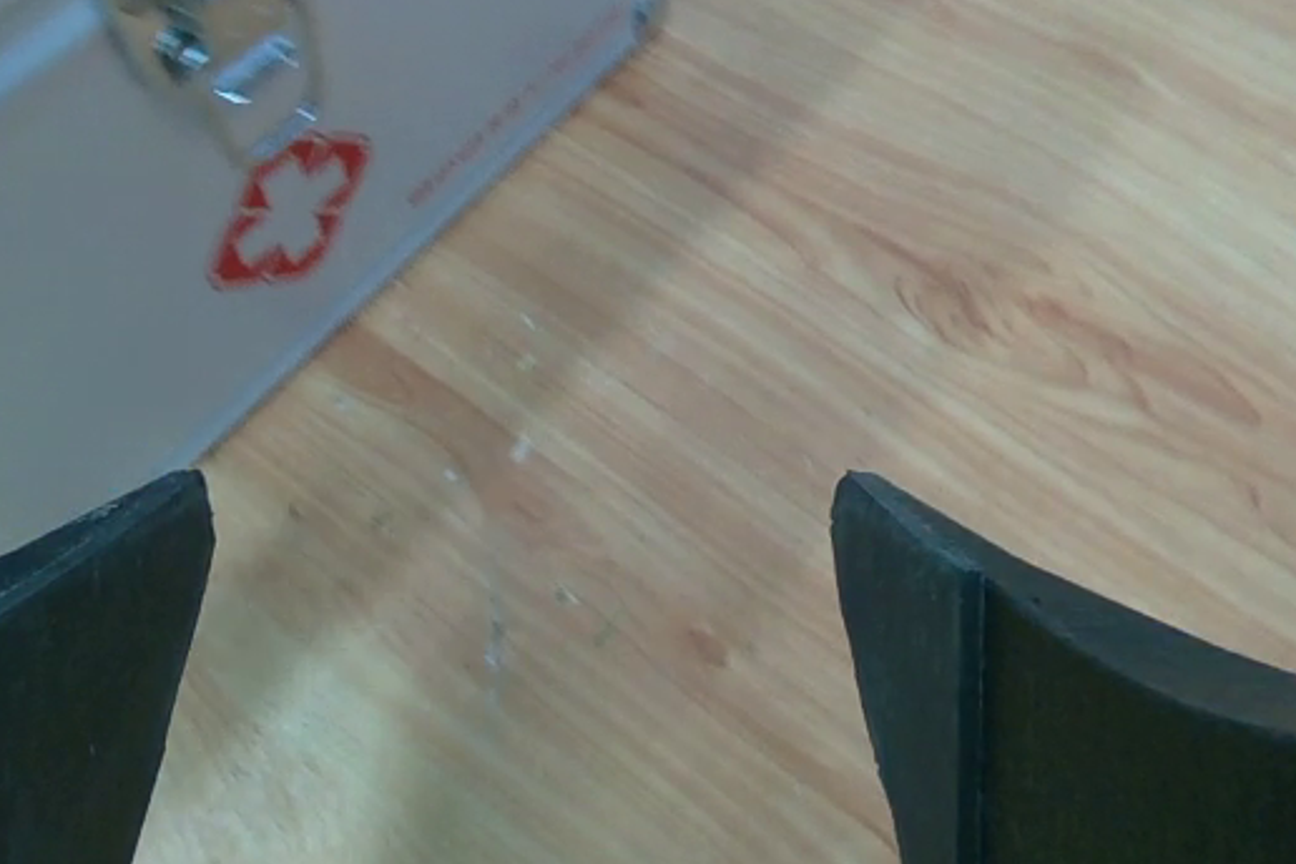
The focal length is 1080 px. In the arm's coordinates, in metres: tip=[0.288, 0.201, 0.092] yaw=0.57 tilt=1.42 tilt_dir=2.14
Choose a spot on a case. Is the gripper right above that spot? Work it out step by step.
Case: at (33, 64)
Spot straight below the gripper: (517, 656)
Gap right in the picture: about -0.062 m
Gap up in the picture: about 0.042 m
Picture right, in the arm's axes = (cos(yaw), sin(yaw)) = (cos(0.57), sin(0.57)) = (0.842, 0.540)
Picture up, in the arm's axes = (-sin(yaw), cos(yaw)) = (-0.540, 0.842)
Move = gap right * picture right + gap up * picture up = -0.062 * (0.842, 0.540) + 0.042 * (-0.540, 0.842) = (-0.075, 0.002) m
New position = tip + move = (0.288, 0.201) + (-0.075, 0.002) = (0.213, 0.203) m
Distance to move = sqrt((-0.075)^2 + 0.002^2) = 0.075 m
Lined up (within 0.02 m)? 0.075 >= 0.02, so no
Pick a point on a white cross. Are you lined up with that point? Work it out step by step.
White cross: at (292, 189)
Spot straight below the gripper: (517, 656)
Gap right in the picture: about -0.043 m
Gap up in the picture: about 0.069 m
Picture right, in the arm's axes = (cos(yaw), sin(yaw)) = (cos(0.57), sin(0.57)) = (0.842, 0.540)
Picture up, in the arm's axes = (-sin(yaw), cos(yaw)) = (-0.540, 0.842)
Move = gap right * picture right + gap up * picture up = -0.043 * (0.842, 0.540) + 0.069 * (-0.540, 0.842) = (-0.073, 0.035) m
New position = tip + move = (0.288, 0.201) + (-0.073, 0.035) = (0.215, 0.236) m
Distance to move = sqrt((-0.073)^2 + 0.035^2) = 0.081 m
Lined up (within 0.02 m)? 0.081 >= 0.02, so no
